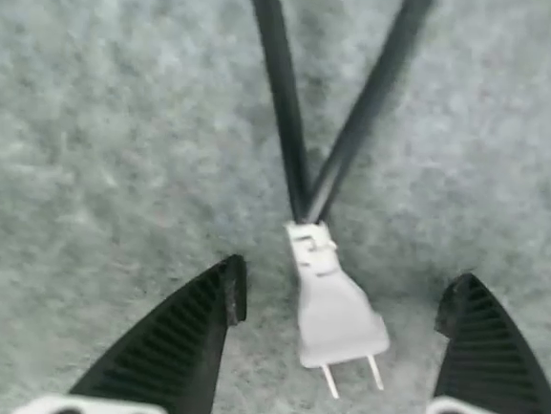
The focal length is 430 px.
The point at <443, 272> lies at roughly 127 millimeters from the camera.
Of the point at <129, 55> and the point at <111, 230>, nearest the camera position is the point at <129, 55>.
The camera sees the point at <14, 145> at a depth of 111 millimeters.
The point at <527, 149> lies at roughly 109 millimeters from the camera.
